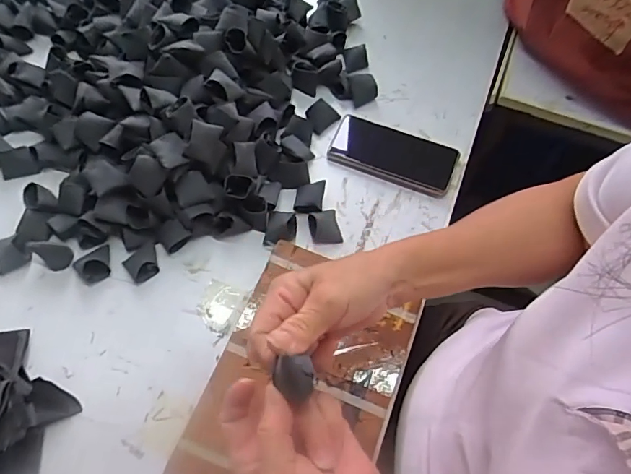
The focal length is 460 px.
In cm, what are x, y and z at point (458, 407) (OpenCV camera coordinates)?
(12.0, 14.3, 38.9)

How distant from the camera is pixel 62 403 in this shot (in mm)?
463

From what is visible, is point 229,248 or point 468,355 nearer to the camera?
point 468,355

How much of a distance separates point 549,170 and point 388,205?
1.060 ft

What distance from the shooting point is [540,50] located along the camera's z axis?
645 mm

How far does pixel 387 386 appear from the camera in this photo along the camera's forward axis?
0.478 metres

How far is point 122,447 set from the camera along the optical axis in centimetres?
45.8

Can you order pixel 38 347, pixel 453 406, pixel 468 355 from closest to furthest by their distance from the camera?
pixel 453 406 → pixel 468 355 → pixel 38 347

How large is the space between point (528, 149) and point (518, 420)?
538 mm

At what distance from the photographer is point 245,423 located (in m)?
0.298

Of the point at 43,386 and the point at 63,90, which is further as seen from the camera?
the point at 63,90

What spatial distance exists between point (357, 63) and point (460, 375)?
45.9 centimetres

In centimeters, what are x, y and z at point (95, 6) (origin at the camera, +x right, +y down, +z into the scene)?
(-30.9, -32.3, 64.9)

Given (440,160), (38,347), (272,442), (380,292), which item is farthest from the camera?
(440,160)

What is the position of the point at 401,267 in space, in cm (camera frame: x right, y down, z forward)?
(6.4, 2.3, 34.1)

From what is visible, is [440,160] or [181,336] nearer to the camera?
[181,336]

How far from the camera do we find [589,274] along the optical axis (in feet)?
0.922

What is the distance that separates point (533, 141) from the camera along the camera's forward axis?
715 millimetres

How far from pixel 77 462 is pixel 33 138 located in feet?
1.380

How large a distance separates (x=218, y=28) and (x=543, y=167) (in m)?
0.531

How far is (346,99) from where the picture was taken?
0.649 meters

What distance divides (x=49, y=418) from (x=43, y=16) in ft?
1.847

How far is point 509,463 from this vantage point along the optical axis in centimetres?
29.3
